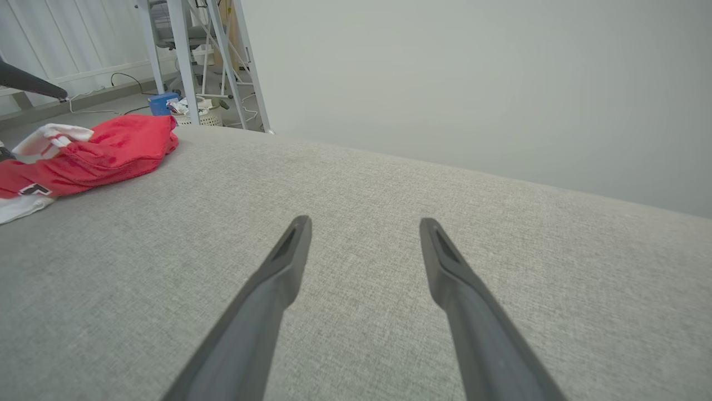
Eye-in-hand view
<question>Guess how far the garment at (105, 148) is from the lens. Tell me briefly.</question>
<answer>294 millimeters from the camera.</answer>
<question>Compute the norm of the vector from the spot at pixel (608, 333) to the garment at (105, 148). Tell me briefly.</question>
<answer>Estimated: 458 millimeters.</answer>
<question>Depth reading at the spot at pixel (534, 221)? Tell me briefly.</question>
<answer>The camera is 224 millimeters from the spot at pixel (534, 221).</answer>
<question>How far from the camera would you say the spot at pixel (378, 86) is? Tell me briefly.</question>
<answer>The camera is 537 millimeters from the spot at pixel (378, 86).</answer>
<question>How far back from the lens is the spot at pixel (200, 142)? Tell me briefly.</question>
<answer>It's 407 millimeters away.</answer>
